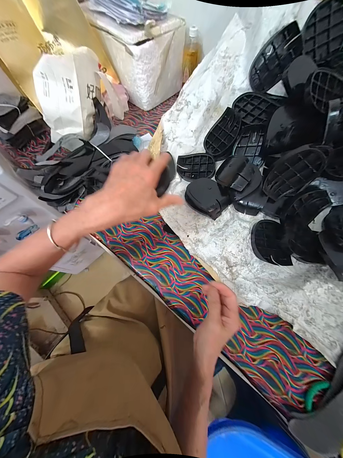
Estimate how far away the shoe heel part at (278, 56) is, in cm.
41.6
